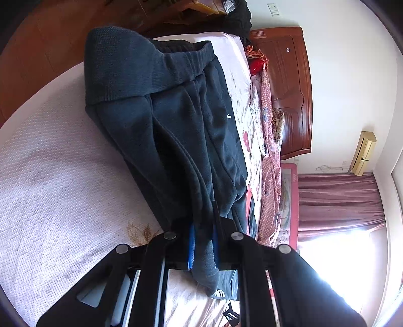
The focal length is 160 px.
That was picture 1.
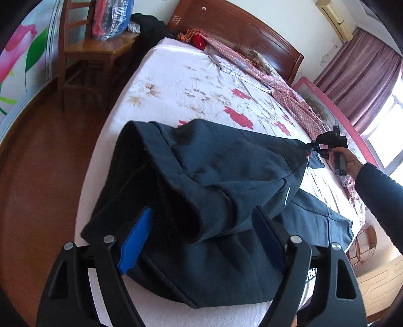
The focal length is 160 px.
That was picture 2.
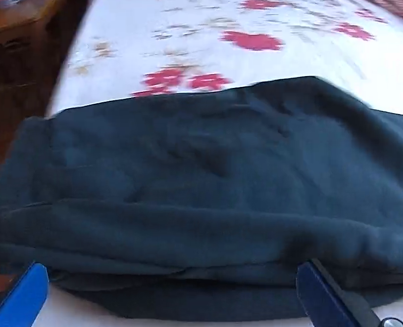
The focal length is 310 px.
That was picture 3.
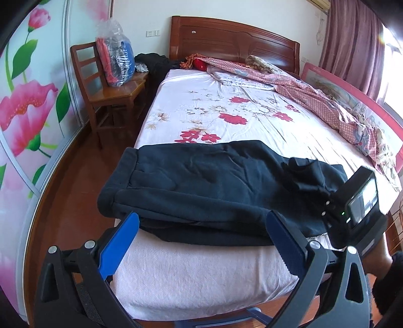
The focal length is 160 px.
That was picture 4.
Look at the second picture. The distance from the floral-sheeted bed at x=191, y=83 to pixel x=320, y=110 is 1.74 metres.
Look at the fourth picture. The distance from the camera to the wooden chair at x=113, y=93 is 0.82 metres.
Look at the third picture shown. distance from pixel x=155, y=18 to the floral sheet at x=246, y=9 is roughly 0.20 metres
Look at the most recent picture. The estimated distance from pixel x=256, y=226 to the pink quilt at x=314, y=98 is 1.08 metres.
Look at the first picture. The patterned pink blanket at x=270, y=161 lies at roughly 1.08 metres from the camera.
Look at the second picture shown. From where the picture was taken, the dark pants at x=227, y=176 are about 0.21 metres away.
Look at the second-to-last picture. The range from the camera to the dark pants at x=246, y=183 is 0.23 metres.
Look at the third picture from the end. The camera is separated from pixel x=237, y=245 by 0.16 metres.
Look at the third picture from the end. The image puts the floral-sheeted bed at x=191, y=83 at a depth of 0.43 metres.
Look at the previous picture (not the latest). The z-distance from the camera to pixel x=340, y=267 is 0.18 metres.
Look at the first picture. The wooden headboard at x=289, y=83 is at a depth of 1.30 metres.
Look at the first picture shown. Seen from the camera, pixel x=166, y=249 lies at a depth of 0.07 metres.
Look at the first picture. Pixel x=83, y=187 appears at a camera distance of 0.08 metres.
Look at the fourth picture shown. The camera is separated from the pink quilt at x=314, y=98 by 0.78 metres.
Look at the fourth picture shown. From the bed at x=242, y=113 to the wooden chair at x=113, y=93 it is 0.83 metres.
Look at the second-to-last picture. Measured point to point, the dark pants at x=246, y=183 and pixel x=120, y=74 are 0.26 metres apart.
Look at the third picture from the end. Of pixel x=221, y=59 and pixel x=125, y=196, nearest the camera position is pixel x=125, y=196.
